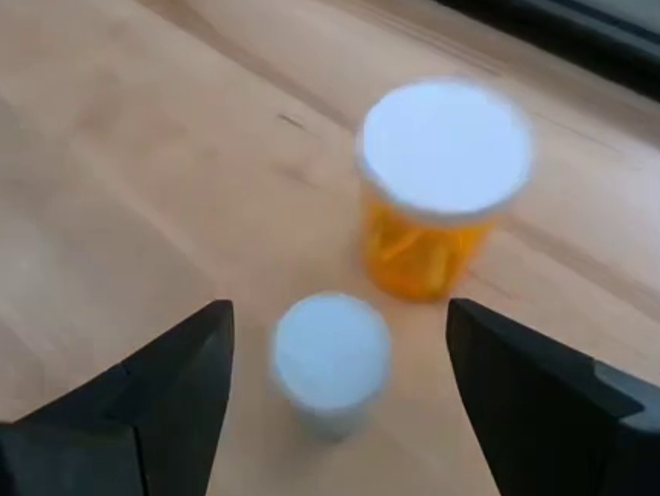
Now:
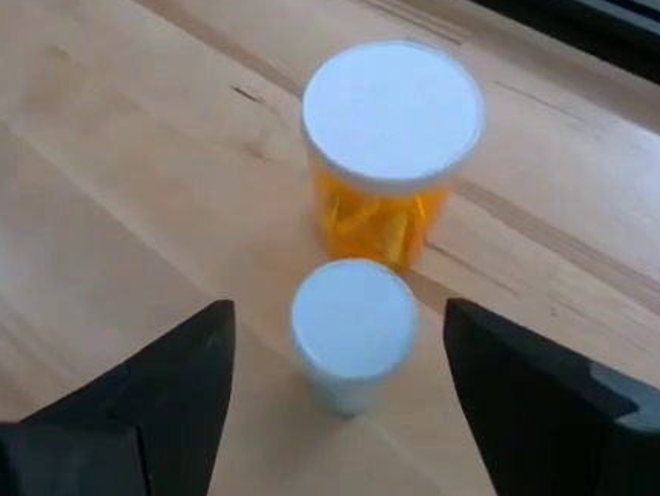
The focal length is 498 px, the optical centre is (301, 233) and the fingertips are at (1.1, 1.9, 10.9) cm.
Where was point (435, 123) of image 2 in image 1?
[484, 160]
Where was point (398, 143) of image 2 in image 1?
[448, 178]
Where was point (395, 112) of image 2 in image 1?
[447, 148]
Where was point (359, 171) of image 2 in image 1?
[408, 201]
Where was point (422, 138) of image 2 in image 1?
[472, 174]
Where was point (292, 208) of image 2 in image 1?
[335, 229]
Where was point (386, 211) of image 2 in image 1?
[429, 240]
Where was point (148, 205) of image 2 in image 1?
[195, 223]
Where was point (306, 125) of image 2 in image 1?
[364, 158]
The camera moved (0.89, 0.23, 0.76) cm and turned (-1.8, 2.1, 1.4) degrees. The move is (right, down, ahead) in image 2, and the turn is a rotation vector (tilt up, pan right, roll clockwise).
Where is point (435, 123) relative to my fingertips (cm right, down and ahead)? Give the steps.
Same point in image 1: (484, 160)
Lens distortion: small
Corrected for the turn = (484, 160) rotated by (1.8, -2.1, -1.4) degrees = (462, 141)
Shift in x = 462 - 435 = 27 px
Pixels from centre = 462 - 301 = 161 px
Depth = (focal length * move right - pixels from centre * move ahead) / shift = (498 * 0.89 - 161 * 0.76) / 27 = (443.22 - 122.36) / 27 = 320.86 / 27 = 11.9 cm
Right of the camera = (x - centre x) * depth / focal length = (435 - 301) * 11.9 / 498 = 3.2 cm
Down from the camera = (y - centre y) * depth / focal length = (123 - 233) * 11.9 / 498 = -2.6 cm
Offset = (right, down, depth) - fingertips = (3.2, -2.6, 11.9) - (1.1, 1.9, 10.9) = (2.1, -4.5, 1.0) cm
Between the fingers? no
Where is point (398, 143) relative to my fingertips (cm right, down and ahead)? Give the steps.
Same point in image 1: (448, 178)
Lens distortion: small
Corrected for the turn = (448, 178) rotated by (1.8, -2.1, -1.4) degrees = (427, 159)
Shift in x = 427 - 398 = 29 px
Pixels from centre = 427 - 301 = 126 px
Depth = (focal length * move right - pixels from centre * move ahead) / shift = (498 * 0.89 - 126 * 0.76) / 29 = (443.22 - 95.76) / 29 = 347.46 / 29 = 12.0 cm
Right of the camera = (x - centre x) * depth / focal length = (398 - 301) * 12.0 / 498 = 2.3 cm
Down from the camera = (y - centre y) * depth / focal length = (143 - 233) * 12.0 / 498 = -2.2 cm
Offset = (right, down, depth) - fingertips = (2.3, -2.2, 12.0) - (1.1, 1.9, 10.9) = (1.2, -4.1, 1.1) cm
Between the fingers? no
